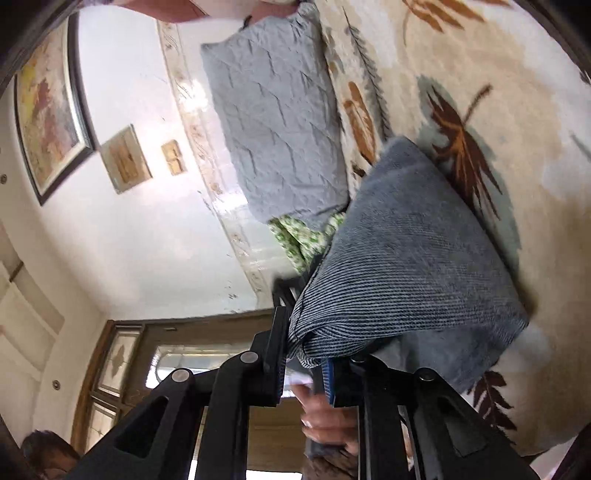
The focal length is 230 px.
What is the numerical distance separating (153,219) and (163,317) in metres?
0.927

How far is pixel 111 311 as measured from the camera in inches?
62.30

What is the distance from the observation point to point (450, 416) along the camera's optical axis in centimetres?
4.2

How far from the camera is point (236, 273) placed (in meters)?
1.345

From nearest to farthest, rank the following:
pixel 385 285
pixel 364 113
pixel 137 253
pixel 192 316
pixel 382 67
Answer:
pixel 385 285
pixel 382 67
pixel 364 113
pixel 137 253
pixel 192 316

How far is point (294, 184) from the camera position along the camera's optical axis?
60.5 cm

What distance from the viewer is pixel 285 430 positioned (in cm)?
80.6

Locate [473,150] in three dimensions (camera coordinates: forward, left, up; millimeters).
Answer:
(97, -105, 62)

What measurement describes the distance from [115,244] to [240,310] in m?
1.027

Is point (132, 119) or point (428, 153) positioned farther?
point (132, 119)

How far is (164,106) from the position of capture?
73.4cm

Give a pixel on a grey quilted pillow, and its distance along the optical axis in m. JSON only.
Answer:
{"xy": [273, 122], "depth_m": 0.517}

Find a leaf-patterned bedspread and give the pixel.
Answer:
(498, 92)

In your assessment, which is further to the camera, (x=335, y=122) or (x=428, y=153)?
(x=335, y=122)

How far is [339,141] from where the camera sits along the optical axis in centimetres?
51.1

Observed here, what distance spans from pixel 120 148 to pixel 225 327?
50.41 inches

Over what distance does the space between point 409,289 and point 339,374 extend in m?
0.039

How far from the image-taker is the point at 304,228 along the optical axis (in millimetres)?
714

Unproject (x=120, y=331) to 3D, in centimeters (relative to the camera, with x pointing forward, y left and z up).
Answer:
(150.8, 163.9, -72.6)
